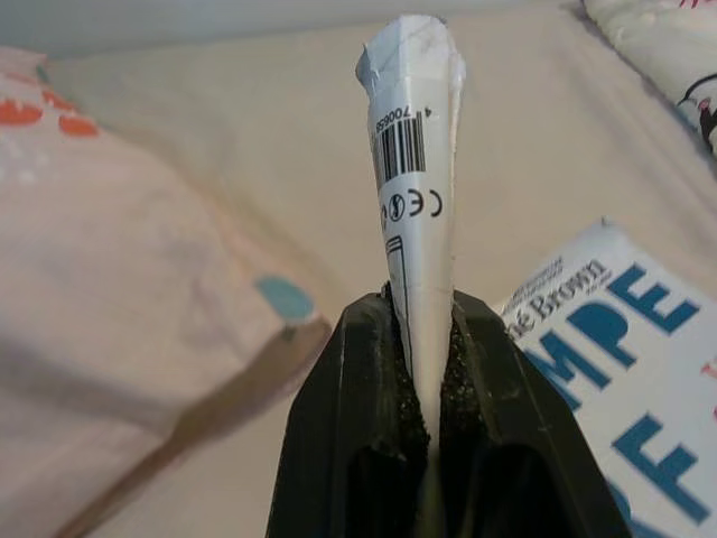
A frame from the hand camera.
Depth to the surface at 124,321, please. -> 0.184 m.
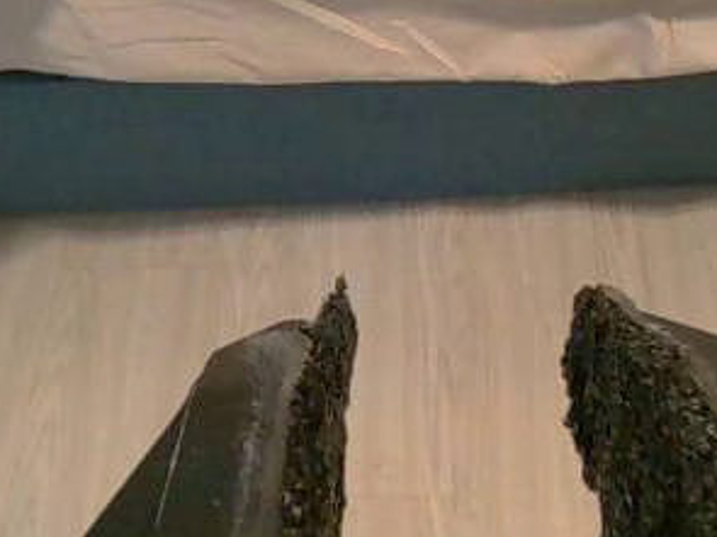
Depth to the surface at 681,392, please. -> 0.078 m.
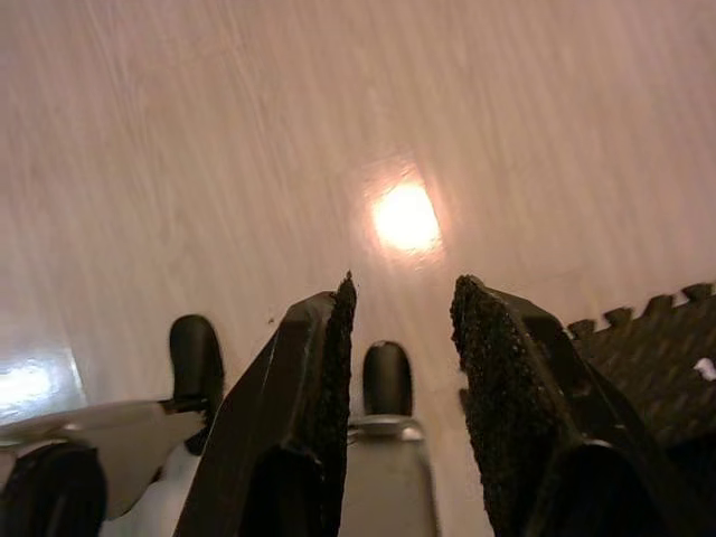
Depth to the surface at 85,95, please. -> 0.657 m.
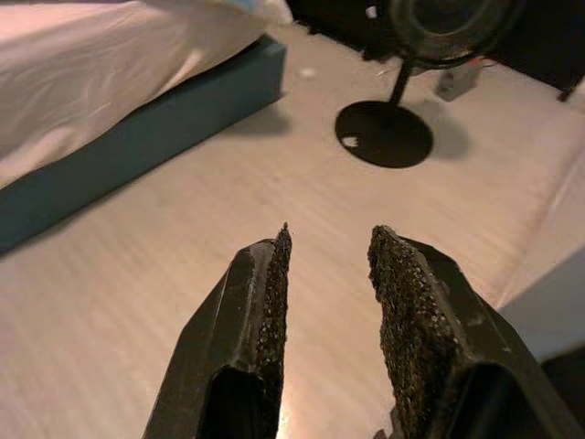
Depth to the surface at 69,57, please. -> 0.667 m.
